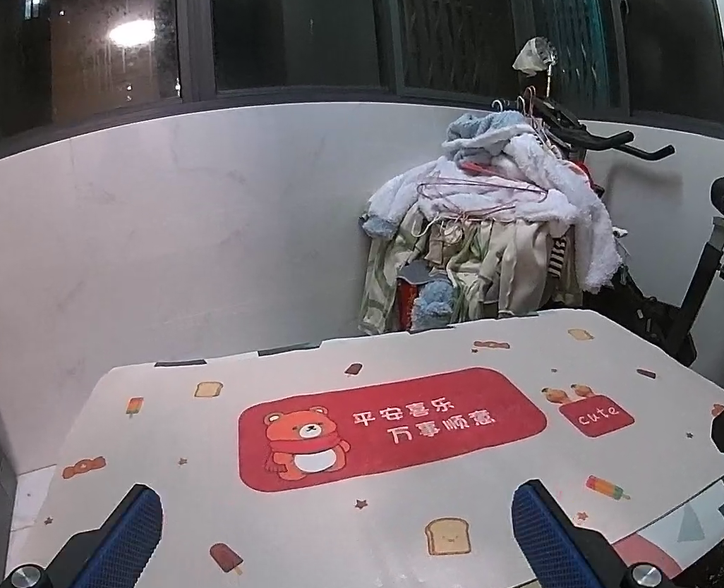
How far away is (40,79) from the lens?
963mm

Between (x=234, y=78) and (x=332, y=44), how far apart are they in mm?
398

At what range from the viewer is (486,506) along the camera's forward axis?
372 millimetres

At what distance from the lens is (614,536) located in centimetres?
31.1

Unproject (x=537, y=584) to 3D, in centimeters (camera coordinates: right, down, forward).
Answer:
(15.2, 23.2, 27.8)

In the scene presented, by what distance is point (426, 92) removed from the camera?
1.582m

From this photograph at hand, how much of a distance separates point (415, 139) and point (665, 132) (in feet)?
3.082

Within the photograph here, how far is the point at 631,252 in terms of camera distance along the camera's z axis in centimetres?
144.8

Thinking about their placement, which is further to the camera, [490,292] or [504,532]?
[490,292]

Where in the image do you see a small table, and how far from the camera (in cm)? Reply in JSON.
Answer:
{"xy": [210, 506], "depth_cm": 37.8}

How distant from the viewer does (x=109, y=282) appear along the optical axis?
108.9cm

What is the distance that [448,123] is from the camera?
1504 millimetres

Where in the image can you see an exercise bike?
(711, 266)

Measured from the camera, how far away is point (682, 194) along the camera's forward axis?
121.4 cm

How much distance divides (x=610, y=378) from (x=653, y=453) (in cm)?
18.1

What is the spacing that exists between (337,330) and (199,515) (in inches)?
45.25

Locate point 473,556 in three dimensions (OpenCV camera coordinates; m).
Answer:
(0.101, 0.221, 0.316)

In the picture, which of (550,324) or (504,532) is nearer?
(504,532)

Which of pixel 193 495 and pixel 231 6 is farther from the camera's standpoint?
pixel 231 6
